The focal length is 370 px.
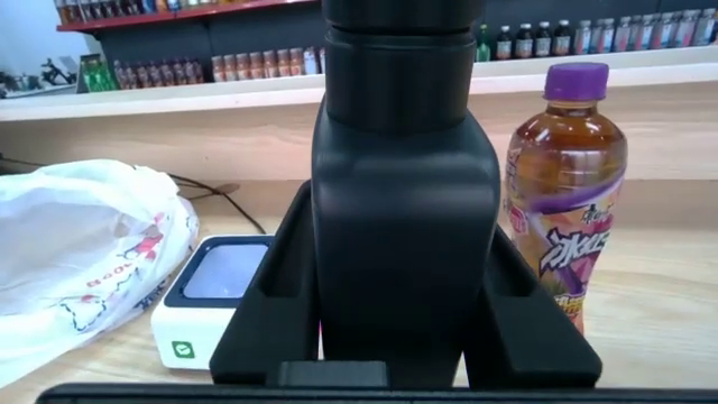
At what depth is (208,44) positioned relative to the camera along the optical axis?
6.739 ft

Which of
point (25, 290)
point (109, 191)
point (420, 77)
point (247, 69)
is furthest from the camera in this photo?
point (247, 69)

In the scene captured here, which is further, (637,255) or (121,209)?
(121,209)

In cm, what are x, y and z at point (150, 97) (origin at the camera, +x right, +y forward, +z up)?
(-32.2, 57.6, 16.4)

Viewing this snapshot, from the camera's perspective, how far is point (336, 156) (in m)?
0.07

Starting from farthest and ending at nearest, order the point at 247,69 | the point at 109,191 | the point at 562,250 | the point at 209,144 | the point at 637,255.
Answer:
the point at 247,69, the point at 209,144, the point at 109,191, the point at 637,255, the point at 562,250

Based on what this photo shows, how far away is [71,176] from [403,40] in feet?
1.89

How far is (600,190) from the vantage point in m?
0.19

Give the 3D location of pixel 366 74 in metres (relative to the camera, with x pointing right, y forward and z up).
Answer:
(0.002, 0.066, 0.023)

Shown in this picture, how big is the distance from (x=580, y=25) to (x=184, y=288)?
1857mm

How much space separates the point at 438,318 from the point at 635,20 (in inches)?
76.78

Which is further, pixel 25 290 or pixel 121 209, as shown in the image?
pixel 121 209

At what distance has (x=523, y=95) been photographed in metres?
0.50

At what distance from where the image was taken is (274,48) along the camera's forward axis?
2.04m

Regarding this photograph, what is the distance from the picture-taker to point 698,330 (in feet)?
0.97

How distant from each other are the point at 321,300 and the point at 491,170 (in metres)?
0.04

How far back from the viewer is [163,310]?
29.7cm

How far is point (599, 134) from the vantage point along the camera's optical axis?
0.612 ft

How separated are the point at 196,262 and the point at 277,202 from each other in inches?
9.99

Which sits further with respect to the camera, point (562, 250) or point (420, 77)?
point (562, 250)

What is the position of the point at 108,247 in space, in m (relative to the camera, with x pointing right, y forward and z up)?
(-0.345, 0.511, -0.064)

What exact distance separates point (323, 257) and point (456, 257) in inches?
1.03

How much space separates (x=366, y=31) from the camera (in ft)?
0.21
